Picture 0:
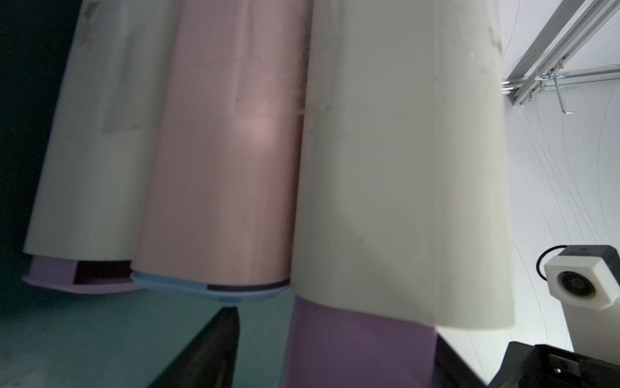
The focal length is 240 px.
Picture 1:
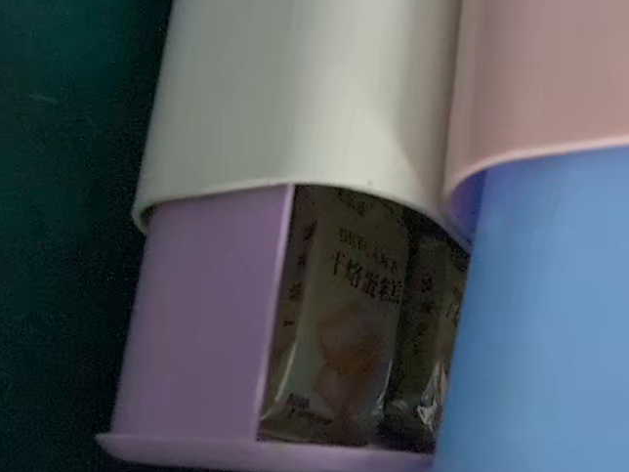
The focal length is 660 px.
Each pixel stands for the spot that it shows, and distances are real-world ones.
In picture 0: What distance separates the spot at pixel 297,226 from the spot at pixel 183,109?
6.1 cm
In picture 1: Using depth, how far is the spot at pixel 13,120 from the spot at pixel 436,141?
7.9 cm
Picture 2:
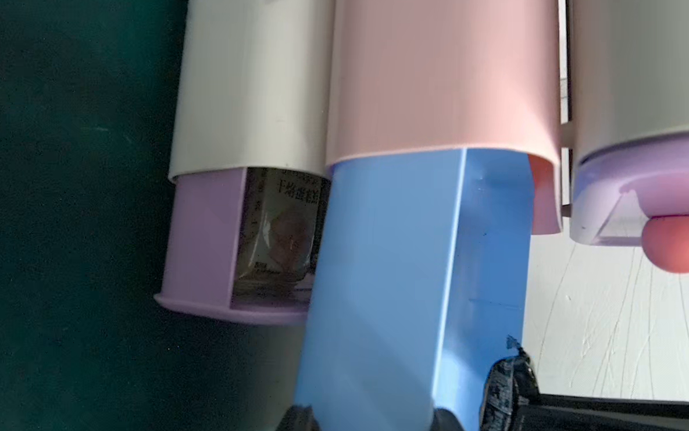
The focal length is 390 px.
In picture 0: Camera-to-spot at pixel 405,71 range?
7.3 cm
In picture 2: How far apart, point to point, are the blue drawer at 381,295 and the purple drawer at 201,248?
6.6 cm
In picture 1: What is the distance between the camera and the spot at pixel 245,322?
11.7 cm
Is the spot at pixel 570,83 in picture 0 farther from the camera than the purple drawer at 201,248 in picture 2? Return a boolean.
true
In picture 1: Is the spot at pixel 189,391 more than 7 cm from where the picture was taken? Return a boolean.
true
